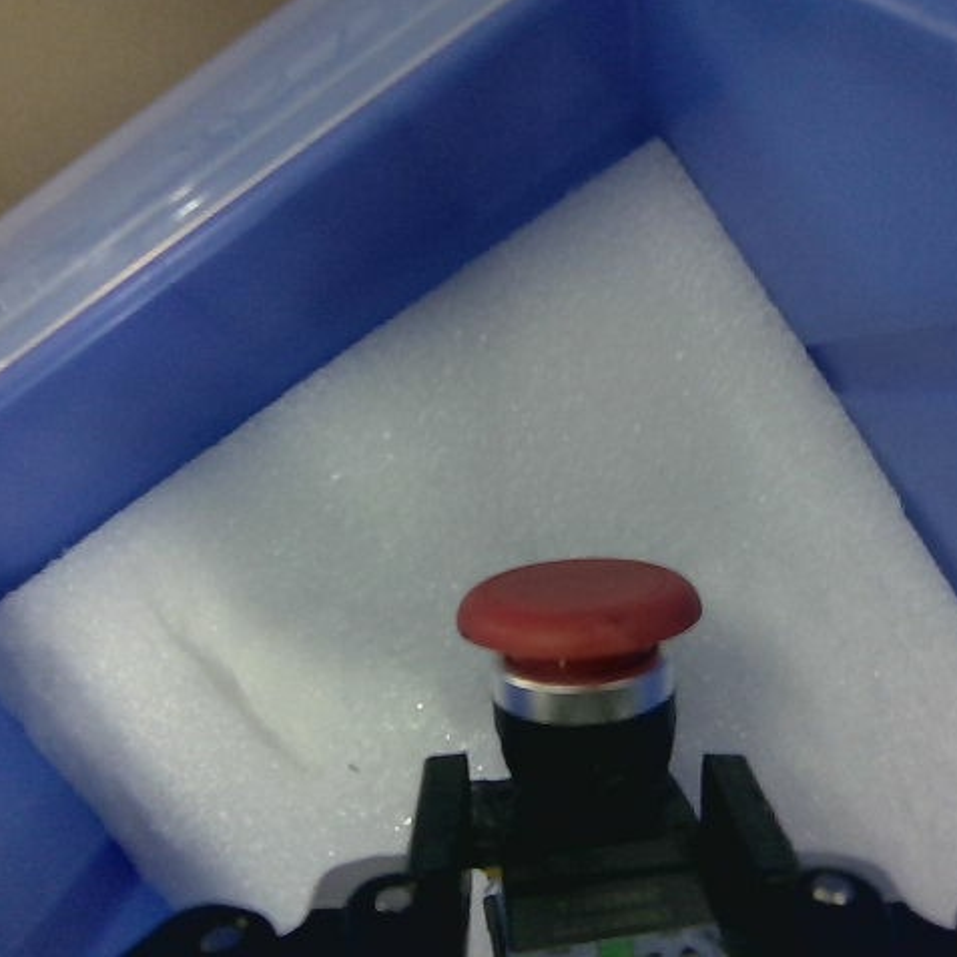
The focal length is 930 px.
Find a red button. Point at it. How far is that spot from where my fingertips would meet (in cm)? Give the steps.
Where the fingertips would meet: at (582, 812), depth ≈ 16.0 cm
Red button: at (566, 620), depth ≈ 14.7 cm
Forward = object depth - fingertip depth = 14.7 - 16.0 = -1.3 cm
Right of the fingertips ≈ -0.4 cm
Down from the fingertips ≈ -3.5 cm
Straight-line distance = √(forward² + right² + down²) = √((-1.3)² + (-0.4)² + (-3.5)²) = 3.8 cm
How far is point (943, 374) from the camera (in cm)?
14.2
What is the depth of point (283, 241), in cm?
14.9
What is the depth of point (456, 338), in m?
0.182
